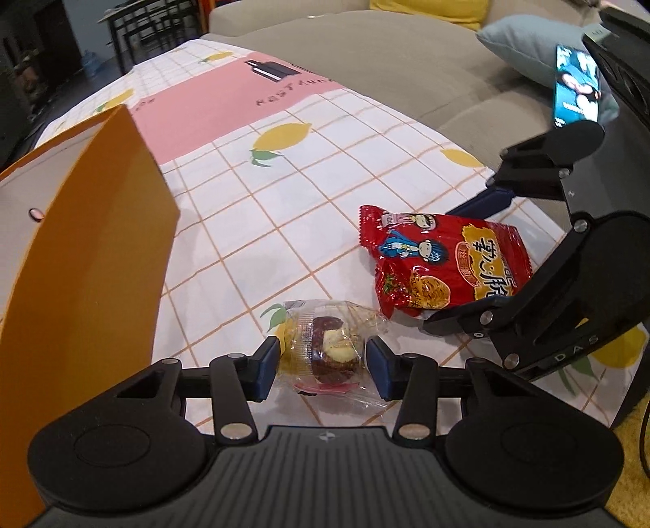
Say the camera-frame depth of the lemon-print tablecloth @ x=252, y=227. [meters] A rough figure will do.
0.23 meters
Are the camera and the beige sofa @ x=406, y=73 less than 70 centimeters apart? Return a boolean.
true
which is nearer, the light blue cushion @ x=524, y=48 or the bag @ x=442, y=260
the bag
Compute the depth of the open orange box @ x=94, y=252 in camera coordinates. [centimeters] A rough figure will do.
13 centimeters
